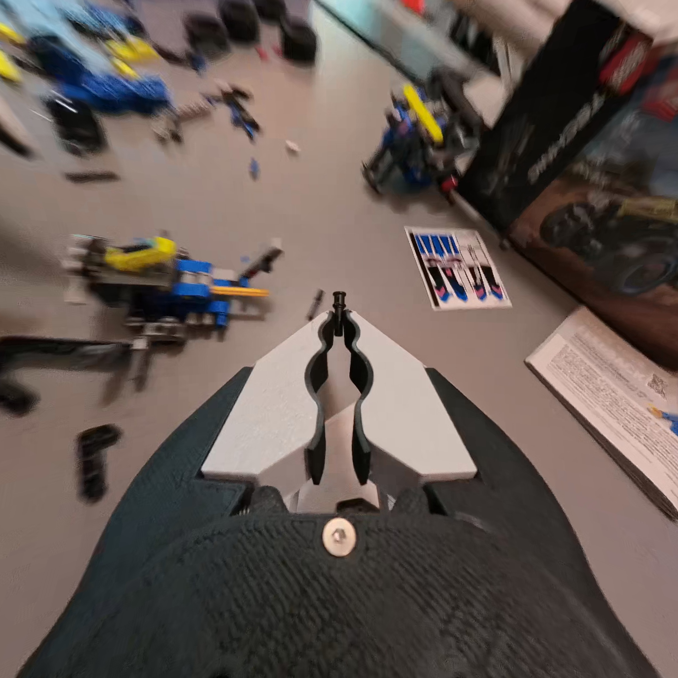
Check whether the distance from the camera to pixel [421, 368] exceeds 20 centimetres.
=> no
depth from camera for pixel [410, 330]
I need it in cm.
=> About 21.4 centimetres.
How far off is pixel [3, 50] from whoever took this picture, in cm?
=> Maybe 24.0 centimetres.
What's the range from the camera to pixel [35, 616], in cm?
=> Roughly 11.5 centimetres from the viewpoint.
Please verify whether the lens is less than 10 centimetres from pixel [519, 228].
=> no
